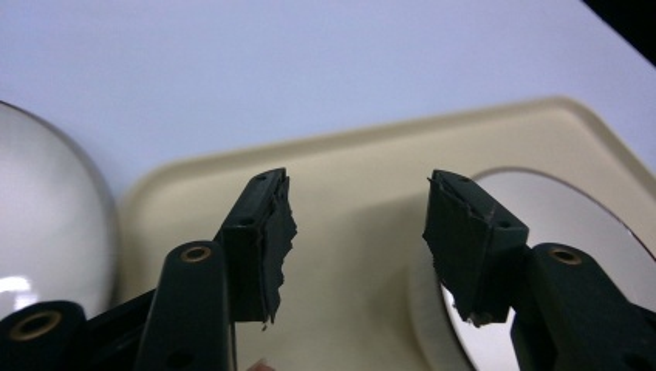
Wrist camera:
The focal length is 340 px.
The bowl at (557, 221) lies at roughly 16.7cm from the camera.
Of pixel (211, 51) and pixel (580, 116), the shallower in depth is pixel (211, 51).
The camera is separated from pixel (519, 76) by 30.6cm.
